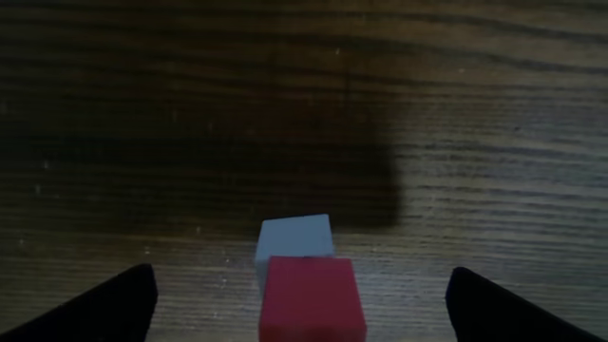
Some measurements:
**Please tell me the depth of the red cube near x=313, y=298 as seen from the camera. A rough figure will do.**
About 0.08 metres.

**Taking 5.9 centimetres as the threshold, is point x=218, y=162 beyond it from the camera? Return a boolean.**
True

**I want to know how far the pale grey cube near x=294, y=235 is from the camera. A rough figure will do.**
Roughly 0.11 metres.

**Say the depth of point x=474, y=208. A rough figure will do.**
0.12 metres or so.

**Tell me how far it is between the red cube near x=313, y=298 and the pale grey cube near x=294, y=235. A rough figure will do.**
Roughly 0.03 metres in a straight line.

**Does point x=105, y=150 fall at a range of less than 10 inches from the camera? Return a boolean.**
True

